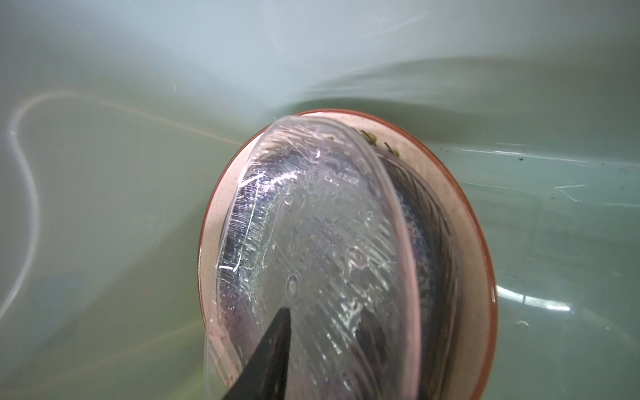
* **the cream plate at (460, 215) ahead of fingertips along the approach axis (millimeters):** 20
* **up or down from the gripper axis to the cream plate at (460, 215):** up
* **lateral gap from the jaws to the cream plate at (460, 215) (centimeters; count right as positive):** 6
